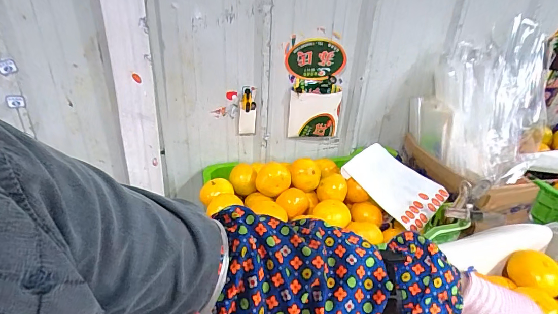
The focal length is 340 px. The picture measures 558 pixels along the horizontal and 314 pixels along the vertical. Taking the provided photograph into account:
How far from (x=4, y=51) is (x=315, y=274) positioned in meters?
0.575

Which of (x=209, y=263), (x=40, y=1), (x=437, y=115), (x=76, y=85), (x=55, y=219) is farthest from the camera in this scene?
(x=437, y=115)

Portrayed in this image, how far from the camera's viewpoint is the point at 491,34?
65.5 centimetres

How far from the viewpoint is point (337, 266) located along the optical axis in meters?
0.331

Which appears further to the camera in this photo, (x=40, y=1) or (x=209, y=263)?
(x=40, y=1)

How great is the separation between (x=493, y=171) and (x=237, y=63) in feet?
1.816

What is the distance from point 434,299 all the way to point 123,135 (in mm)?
595

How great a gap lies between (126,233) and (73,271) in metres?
0.045

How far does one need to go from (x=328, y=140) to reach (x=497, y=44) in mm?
393

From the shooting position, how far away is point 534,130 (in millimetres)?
695

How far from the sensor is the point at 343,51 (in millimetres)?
668

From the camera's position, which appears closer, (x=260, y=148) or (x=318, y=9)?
(x=318, y=9)

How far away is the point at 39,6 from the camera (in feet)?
1.715

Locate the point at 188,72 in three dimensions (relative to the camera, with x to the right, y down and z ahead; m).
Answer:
(-0.167, -0.156, 0.635)

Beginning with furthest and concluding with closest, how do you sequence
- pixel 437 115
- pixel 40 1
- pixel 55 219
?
pixel 437 115, pixel 40 1, pixel 55 219

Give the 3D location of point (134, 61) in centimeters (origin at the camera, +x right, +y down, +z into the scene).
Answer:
(-24.7, -16.3, 58.3)

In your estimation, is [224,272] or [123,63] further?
[123,63]

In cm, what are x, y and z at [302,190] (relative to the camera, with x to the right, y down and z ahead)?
(4.6, 6.7, 67.6)

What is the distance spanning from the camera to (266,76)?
0.678 meters

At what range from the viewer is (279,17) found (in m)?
0.685

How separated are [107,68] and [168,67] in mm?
102

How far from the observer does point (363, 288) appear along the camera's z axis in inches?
12.79

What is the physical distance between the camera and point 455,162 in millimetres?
734
